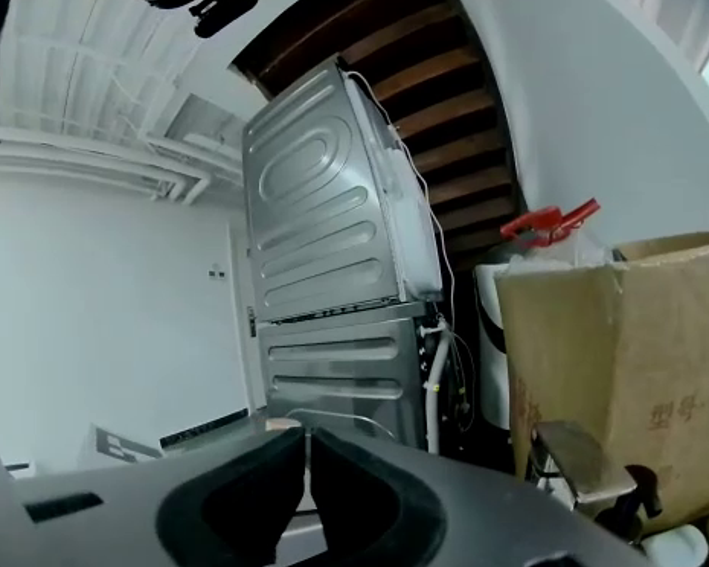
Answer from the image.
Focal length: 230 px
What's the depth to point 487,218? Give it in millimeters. 1753 mm
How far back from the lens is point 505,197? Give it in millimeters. 1686 mm
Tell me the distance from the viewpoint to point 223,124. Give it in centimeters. 153 cm
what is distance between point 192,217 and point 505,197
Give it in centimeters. 276 cm
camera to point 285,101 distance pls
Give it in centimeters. 69 cm
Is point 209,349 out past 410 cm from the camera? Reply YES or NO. NO
